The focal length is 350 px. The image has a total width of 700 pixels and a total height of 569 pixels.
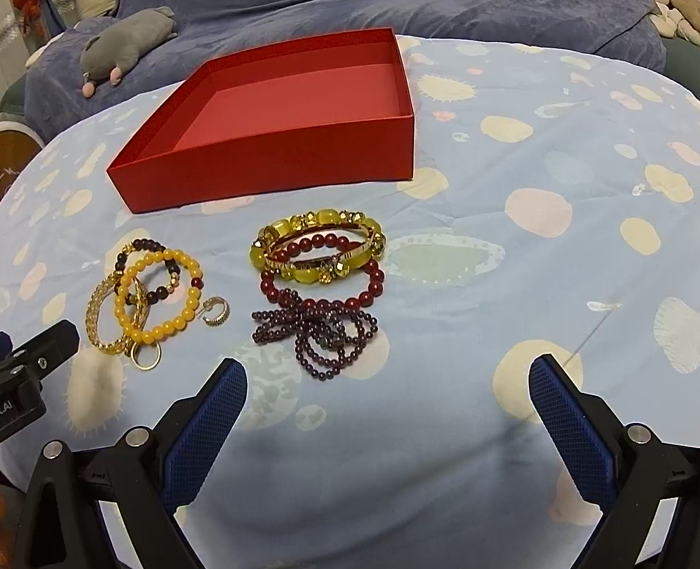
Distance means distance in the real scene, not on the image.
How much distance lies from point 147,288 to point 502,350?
220 millimetres

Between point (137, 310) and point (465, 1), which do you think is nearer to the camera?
point (137, 310)

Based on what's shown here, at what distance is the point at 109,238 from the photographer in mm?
251

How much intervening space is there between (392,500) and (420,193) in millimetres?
179

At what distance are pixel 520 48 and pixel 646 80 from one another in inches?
8.52

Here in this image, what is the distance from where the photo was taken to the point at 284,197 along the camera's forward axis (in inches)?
9.41

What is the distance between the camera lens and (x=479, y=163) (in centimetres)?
23.3

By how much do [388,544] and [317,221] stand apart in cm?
18.0

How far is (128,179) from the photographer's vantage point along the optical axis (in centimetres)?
23.1

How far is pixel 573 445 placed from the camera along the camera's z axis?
0.07m

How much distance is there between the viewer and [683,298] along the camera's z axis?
0.14 meters

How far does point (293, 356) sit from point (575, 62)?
527 mm

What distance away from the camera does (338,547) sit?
0.376 ft

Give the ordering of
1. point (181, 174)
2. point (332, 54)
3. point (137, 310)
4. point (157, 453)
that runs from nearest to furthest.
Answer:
point (157, 453), point (137, 310), point (181, 174), point (332, 54)

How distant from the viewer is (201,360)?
17.6 centimetres

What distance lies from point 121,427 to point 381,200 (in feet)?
0.70

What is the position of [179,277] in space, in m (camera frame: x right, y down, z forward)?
(-0.113, -0.003, 0.213)

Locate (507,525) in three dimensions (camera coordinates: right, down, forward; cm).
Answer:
(6.0, 10.0, 10.7)

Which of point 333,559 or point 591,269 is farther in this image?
point 591,269

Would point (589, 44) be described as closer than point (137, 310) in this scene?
No

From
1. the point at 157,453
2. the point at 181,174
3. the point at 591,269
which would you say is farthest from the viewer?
the point at 181,174

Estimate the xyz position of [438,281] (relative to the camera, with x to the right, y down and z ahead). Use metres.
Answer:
(0.046, -0.001, 0.181)

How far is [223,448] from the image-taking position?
146 millimetres
